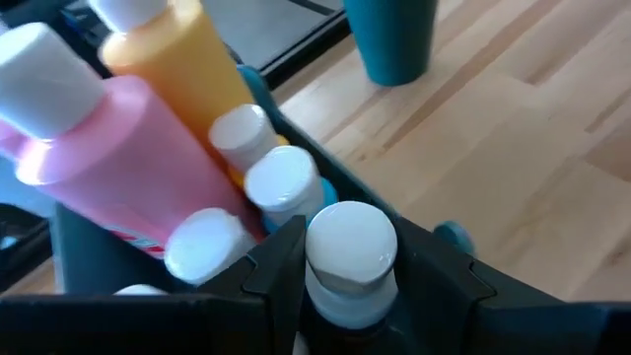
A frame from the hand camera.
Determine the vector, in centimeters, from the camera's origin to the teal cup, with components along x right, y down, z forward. (5.1, -10.9, 22.2)
